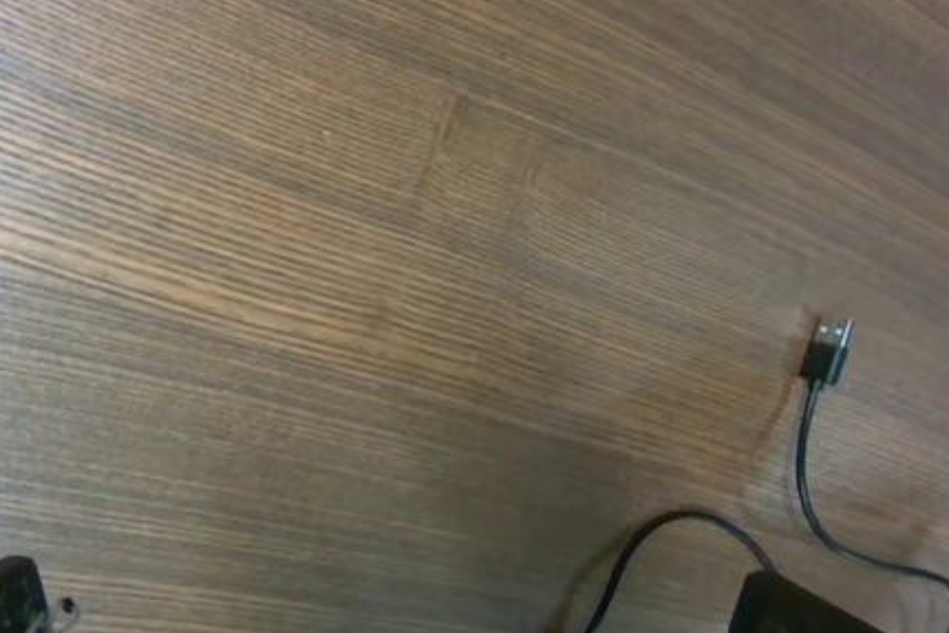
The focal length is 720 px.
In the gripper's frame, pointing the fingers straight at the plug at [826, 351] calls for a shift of 18 centimeters to the right and 6 centimeters down.
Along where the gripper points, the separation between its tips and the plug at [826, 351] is 20 centimeters.
